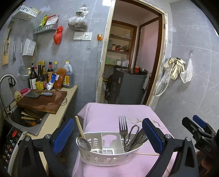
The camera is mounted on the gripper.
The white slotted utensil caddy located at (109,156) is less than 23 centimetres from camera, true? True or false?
True
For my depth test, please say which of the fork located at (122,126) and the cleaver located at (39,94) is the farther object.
The cleaver
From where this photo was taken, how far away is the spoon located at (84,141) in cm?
Approximately 16.8 centimetres
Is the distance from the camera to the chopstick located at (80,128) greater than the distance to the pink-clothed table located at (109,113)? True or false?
False
